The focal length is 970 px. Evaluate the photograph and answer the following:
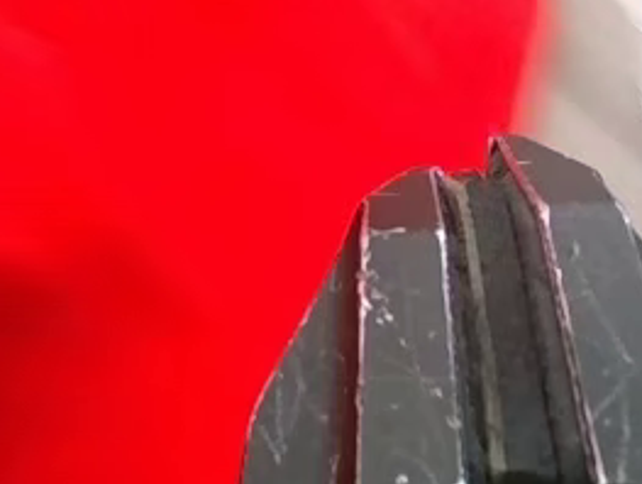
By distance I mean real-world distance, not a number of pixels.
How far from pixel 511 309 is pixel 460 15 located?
0.177 metres

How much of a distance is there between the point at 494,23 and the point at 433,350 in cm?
19.6

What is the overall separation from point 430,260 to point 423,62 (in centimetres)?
14.7

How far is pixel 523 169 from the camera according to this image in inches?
3.13

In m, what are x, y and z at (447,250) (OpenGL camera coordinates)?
(0.009, -0.001, -0.071)

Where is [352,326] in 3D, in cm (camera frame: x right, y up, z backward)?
(0.2, -0.6, -6.7)

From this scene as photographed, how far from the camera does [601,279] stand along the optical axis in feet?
0.217

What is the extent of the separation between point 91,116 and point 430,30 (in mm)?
108

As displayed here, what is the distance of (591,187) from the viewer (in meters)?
0.076

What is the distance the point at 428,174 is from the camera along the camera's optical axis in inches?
3.19

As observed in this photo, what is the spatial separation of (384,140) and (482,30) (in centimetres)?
6.9

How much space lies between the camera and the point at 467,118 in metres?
0.212

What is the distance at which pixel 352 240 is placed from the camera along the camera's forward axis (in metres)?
0.074

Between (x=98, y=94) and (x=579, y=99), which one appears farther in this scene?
(x=579, y=99)

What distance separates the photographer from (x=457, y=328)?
66 millimetres

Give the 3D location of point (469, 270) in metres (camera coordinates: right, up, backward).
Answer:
(0.011, -0.002, -0.071)

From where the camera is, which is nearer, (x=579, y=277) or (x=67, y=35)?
(x=579, y=277)

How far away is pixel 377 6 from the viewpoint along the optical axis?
8.16 inches

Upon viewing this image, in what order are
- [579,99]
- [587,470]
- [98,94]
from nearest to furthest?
[587,470], [98,94], [579,99]

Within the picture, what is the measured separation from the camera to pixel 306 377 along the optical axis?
6.6 centimetres

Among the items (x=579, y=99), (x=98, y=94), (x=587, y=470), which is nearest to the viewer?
(x=587, y=470)

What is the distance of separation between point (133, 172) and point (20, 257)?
2.3 centimetres

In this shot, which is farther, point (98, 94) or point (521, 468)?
point (98, 94)
